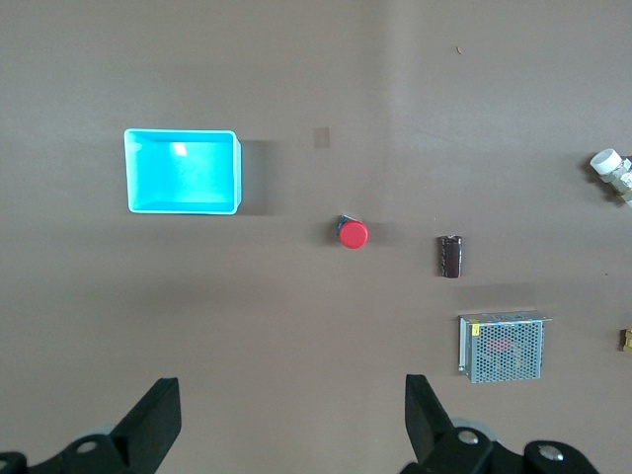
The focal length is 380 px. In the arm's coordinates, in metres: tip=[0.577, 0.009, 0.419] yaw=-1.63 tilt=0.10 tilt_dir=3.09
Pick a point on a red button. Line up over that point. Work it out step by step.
Red button: at (354, 232)
Where the gripper would land: (312, 230)
Error right in the image ~ 0.057 m
Error up in the image ~ 0.008 m
Image right, in the arm's axes = (cos(yaw), sin(yaw)) = (cos(-1.63), sin(-1.63)) = (-0.059, -0.998)
Image up, in the arm's axes = (-sin(yaw), cos(yaw)) = (0.998, -0.059)
Move = error right * image right + error up * image up = 0.057 * (-0.059, -0.998) + 0.008 * (0.998, -0.059) = (0.005, -0.057) m
Goal = tip + move = (0.577, 0.009) + (0.005, -0.057) = (0.582, -0.048) m
Length of the move = sqrt(0.005**2 + (-0.057)**2) = 0.057 m
Lined up before the move (within 0.02 m)? 0.057 >= 0.02, so no
